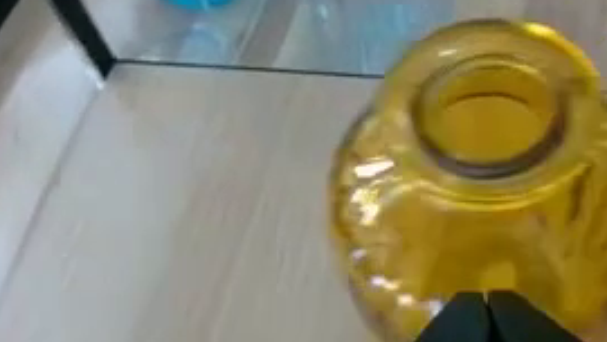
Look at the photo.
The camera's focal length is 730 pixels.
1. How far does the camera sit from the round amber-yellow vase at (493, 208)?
11.6 cm.
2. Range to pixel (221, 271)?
21.9 cm.
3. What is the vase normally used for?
Holding flowers
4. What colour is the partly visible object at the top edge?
Bright blue
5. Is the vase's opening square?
No, it's round
